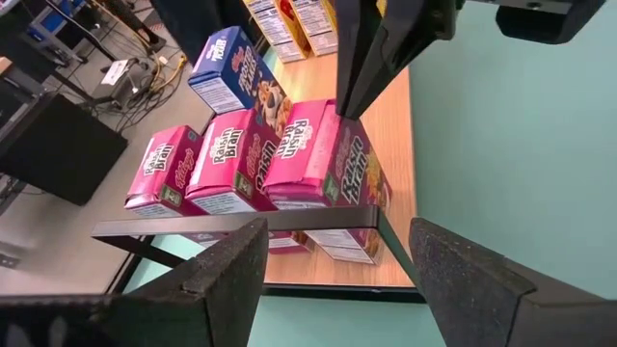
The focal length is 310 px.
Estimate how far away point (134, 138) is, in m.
2.499
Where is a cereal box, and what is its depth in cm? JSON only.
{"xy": [326, 173], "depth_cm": 17.2}
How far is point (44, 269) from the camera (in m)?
2.117
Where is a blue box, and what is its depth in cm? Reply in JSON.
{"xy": [232, 80], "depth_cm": 29.9}
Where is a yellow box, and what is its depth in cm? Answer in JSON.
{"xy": [273, 13], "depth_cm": 39.6}
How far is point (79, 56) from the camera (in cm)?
351.9
